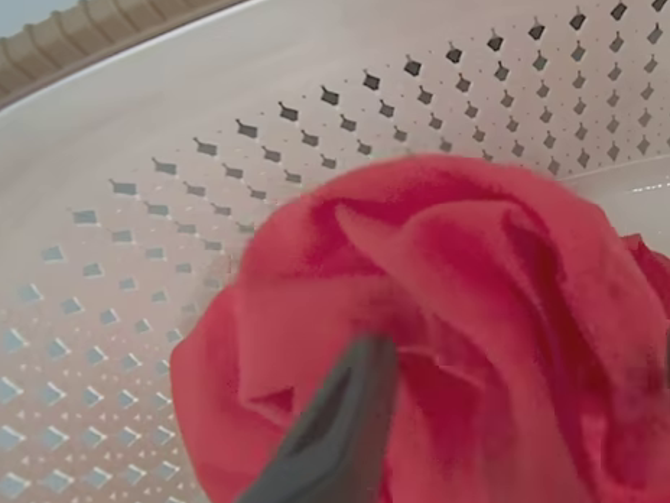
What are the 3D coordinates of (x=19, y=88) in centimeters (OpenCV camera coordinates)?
(-6.1, -3.3, 16.2)

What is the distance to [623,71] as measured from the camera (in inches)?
7.33

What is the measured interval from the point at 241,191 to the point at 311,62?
50 mm

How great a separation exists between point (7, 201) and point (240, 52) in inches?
2.46

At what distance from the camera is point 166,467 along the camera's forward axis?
0.251m

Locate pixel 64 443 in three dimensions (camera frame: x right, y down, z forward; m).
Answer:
(-0.071, 0.052, 0.223)

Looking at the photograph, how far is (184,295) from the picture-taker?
0.240 m

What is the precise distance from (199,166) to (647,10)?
0.394ft

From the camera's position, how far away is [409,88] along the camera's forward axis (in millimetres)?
184

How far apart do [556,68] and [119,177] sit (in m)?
0.113

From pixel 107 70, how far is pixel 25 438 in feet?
0.344

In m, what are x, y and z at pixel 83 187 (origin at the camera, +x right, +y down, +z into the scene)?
(-0.057, -0.015, 0.188)

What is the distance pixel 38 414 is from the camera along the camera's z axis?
216mm

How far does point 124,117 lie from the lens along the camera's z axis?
17.4cm

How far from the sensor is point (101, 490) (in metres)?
0.230

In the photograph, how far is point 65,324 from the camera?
21.7 cm

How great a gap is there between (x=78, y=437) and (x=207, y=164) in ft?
0.292

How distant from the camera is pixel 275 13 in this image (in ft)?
0.505
